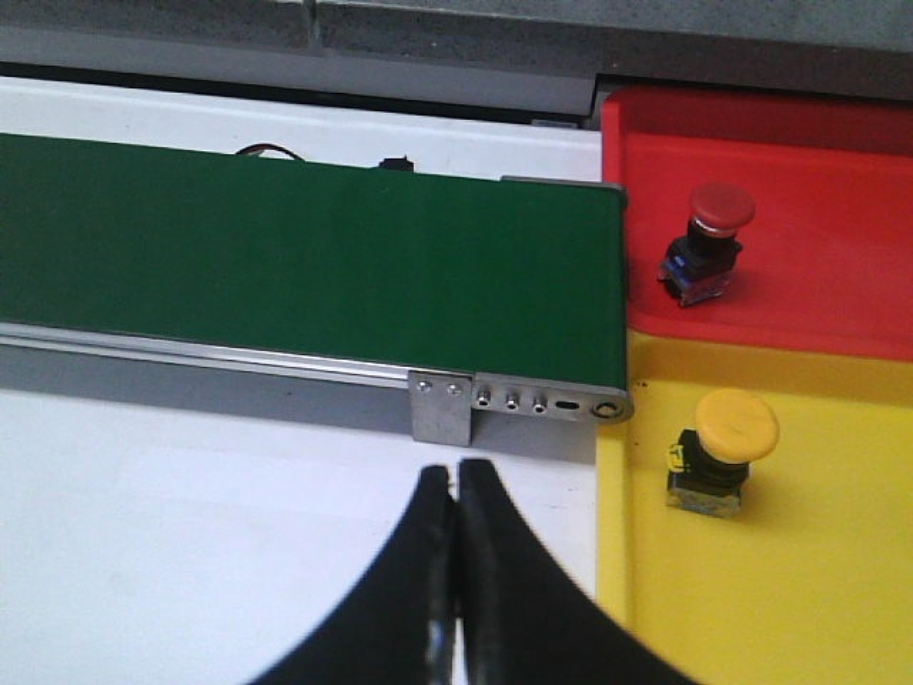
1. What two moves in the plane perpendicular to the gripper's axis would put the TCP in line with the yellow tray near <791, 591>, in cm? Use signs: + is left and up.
-16.3, -17.5
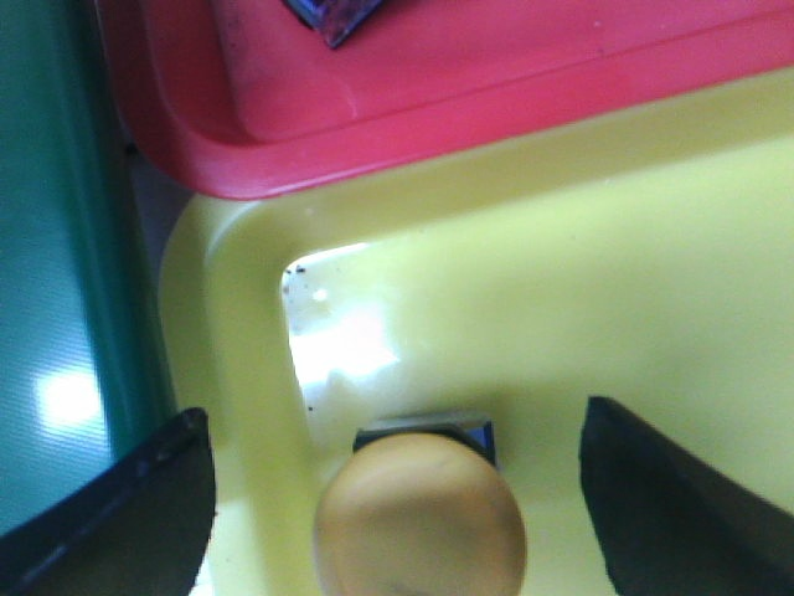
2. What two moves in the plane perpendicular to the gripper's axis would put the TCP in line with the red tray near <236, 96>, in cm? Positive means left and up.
5.4, 5.8
